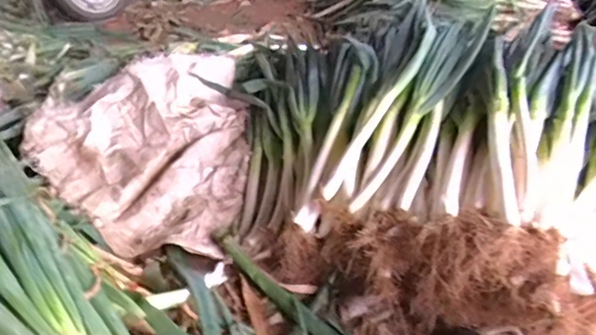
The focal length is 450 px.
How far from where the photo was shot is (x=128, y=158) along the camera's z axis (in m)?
1.173

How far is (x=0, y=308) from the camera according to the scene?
0.548 m

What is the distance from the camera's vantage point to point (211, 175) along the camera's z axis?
1.189 m

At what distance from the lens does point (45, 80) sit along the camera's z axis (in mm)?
1390

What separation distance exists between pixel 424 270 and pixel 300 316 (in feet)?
0.816

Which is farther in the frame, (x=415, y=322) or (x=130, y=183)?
(x=130, y=183)

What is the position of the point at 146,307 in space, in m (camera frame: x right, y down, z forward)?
(-0.241, 0.222, 0.713)

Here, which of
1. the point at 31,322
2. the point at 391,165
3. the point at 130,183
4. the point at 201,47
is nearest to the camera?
the point at 31,322

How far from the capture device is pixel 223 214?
108.1 cm

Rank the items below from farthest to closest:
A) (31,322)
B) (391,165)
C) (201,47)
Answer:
1. (201,47)
2. (391,165)
3. (31,322)

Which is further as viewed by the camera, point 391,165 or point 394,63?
point 394,63

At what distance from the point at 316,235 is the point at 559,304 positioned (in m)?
0.446

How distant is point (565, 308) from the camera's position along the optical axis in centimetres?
71.6

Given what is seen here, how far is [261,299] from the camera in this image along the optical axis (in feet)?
2.964

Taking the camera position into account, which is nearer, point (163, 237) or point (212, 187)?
point (163, 237)

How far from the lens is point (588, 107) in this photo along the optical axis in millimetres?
1019

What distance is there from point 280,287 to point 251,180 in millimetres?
350

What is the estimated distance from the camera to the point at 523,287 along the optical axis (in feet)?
2.396

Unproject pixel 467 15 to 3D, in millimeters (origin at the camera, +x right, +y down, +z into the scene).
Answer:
(704, -632, 1873)

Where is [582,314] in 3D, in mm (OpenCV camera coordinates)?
(449, 232, 709)

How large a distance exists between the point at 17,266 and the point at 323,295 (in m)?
0.533

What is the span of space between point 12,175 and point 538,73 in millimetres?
1113

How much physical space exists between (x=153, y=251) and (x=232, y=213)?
0.212m
